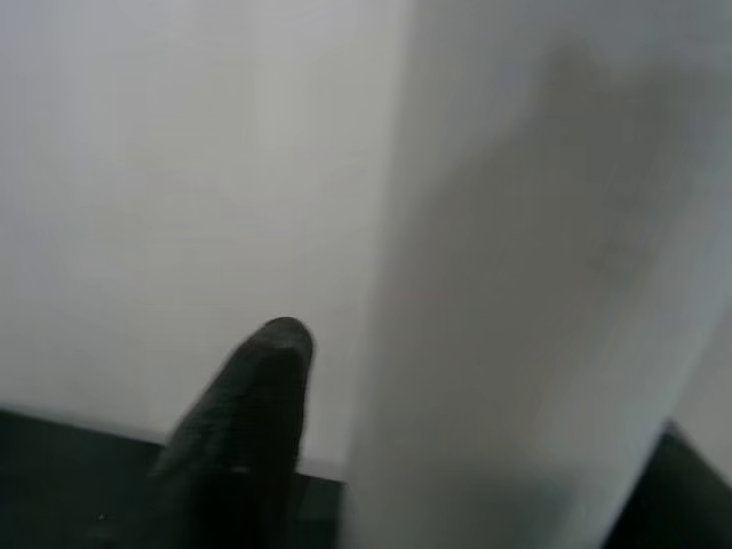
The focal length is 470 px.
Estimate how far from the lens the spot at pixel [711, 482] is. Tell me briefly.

It's 6.5 centimetres away.

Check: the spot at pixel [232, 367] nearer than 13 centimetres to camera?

yes

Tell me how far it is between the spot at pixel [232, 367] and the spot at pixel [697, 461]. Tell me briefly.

roughly 7.3 centimetres

